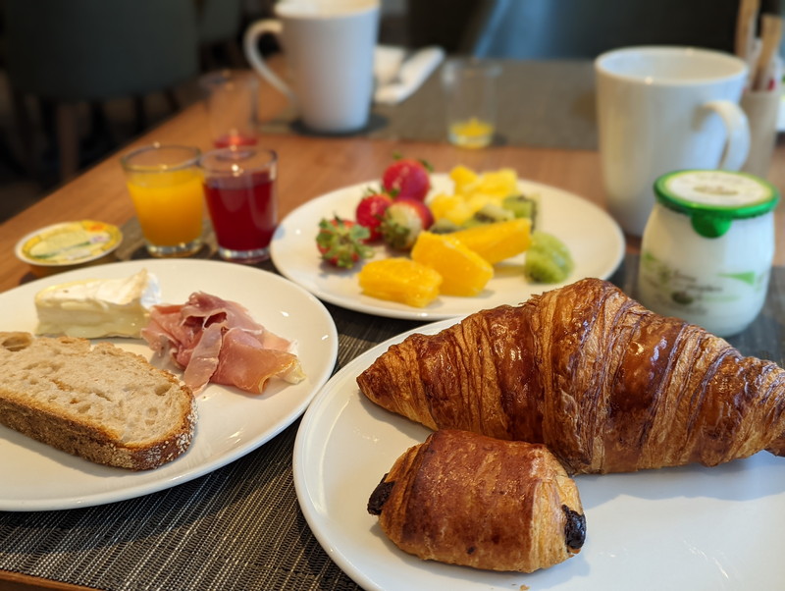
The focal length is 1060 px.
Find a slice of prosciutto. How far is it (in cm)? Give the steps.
Position in the image: (220, 345)
Opposite edges: (149, 321), (304, 374)
Span in the image = √((304 − 149)² + (374 − 321)²) = 164 px
Physical span ≈ 7.8 cm
Distance = focal length × physical span ÷ span in the image = 1060 × 7.8 ÷ 164 = 50.4 cm
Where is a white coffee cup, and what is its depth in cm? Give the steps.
Position in the image: (665, 121)
Opposite edges: (608, 209), (716, 52)
Span in the image = √((716 − 608)² + (209 − 52)²) = 191 px
Physical span ≈ 11.0 cm
Distance = focal length × physical span ÷ span in the image = 1060 × 11.0 ÷ 191 = 61.0 cm
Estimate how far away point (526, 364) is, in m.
0.447
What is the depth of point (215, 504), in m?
0.442
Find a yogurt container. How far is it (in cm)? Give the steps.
Position in the image: (708, 248)
Opposite edges: (697, 323), (720, 172)
Span in the image = √((720 − 697)² + (323 − 172)²) = 153 px
Physical span ≈ 7.4 cm
Distance = focal length × physical span ÷ span in the image = 1060 × 7.4 ÷ 153 = 51.3 cm
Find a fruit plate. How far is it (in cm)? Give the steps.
Position in the image: (505, 283)
Opposite edges: (273, 259), (623, 244)
Span in the image = √((623 − 273)² + (259 − 244)²) = 350 px
Physical span ≈ 19.8 cm
Distance = focal length × physical span ÷ span in the image = 1060 × 19.8 ÷ 350 = 60.0 cm
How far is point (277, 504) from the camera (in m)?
0.441
